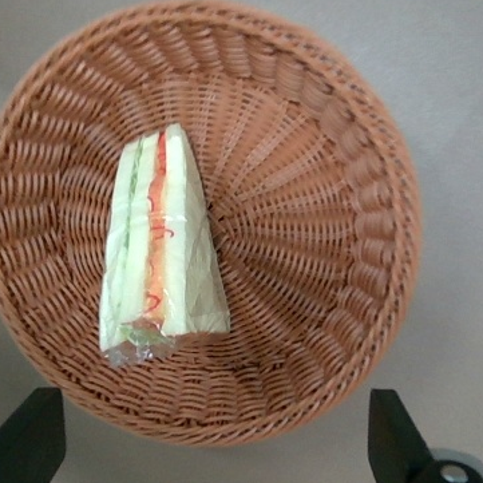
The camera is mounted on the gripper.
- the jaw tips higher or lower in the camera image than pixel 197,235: lower
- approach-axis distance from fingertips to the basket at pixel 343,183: 0.205 m
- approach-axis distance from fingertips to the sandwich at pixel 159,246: 0.137 m
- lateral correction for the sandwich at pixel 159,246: left
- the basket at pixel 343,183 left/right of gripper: right
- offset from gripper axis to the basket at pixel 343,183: right 0.071 m, up 0.051 m
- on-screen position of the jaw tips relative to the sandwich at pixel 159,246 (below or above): below
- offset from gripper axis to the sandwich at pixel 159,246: left 0.043 m, up 0.021 m
